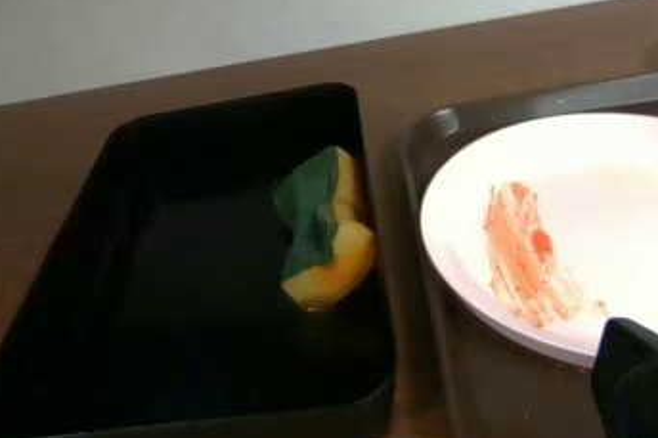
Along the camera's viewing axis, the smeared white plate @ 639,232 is 32 cm out.
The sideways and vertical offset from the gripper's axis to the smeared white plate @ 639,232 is 18 cm to the right and 11 cm down.
